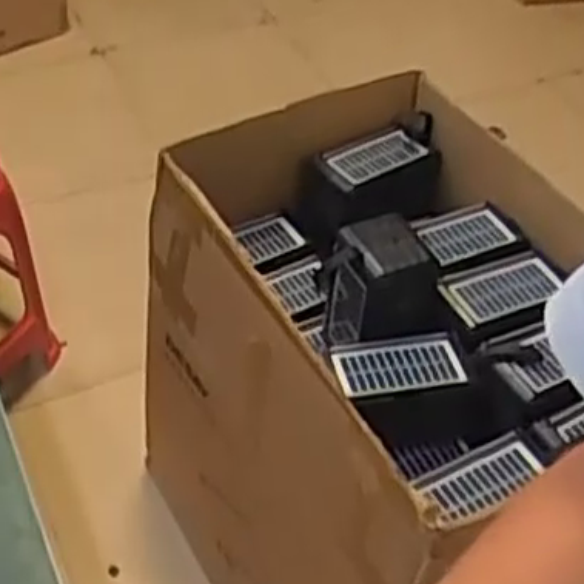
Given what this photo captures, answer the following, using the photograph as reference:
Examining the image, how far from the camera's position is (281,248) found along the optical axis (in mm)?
1367

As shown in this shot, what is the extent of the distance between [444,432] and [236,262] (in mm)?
295

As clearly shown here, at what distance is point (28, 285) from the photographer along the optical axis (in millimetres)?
1684

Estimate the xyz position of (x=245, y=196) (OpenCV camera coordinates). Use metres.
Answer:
(-0.062, -0.129, 1.349)

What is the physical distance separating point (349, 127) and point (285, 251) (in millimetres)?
189

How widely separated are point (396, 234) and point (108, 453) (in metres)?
0.743

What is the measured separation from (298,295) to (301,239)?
87mm

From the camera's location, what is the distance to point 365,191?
1.327m

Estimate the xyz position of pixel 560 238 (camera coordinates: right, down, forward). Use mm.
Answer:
(325, -68, 1256)

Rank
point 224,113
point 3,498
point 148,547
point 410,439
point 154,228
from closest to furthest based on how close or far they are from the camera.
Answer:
point 3,498
point 410,439
point 154,228
point 148,547
point 224,113

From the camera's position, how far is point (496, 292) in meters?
1.206

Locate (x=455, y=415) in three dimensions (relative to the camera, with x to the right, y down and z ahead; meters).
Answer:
(0.172, 0.129, 1.111)

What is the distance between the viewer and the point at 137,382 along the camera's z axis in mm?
1709

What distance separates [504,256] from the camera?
1232 millimetres

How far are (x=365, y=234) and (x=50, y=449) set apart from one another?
76.4 cm

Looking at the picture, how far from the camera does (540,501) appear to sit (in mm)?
433

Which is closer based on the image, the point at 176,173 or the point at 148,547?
the point at 176,173

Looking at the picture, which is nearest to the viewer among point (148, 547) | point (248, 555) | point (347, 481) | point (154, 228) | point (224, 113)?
point (347, 481)

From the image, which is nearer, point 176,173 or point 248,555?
point 176,173

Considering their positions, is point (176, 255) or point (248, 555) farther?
point (248, 555)

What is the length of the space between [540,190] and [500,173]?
52 mm

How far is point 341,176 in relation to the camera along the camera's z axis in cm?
131.1

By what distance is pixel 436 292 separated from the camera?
1172mm
